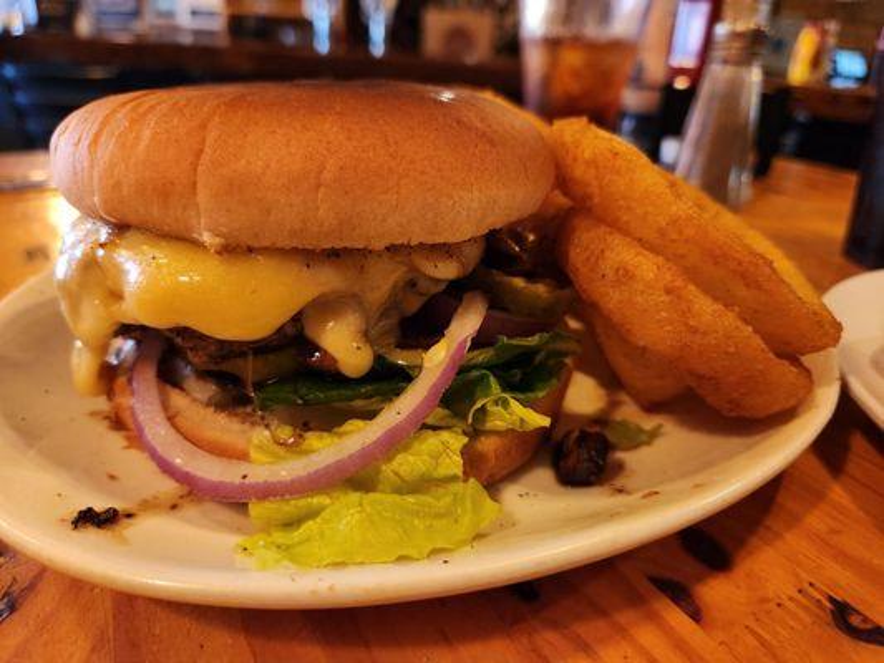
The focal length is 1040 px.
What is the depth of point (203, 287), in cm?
22.7
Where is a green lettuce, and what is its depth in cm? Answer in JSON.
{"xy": [470, 391], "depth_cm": 24.5}
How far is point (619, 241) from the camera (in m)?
0.252
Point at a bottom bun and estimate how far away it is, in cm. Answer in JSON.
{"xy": [241, 430], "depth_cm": 23.9}
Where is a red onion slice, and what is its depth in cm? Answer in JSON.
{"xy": [310, 464], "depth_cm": 22.0}
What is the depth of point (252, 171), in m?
0.218
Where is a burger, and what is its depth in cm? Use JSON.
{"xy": [320, 302], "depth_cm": 24.0}
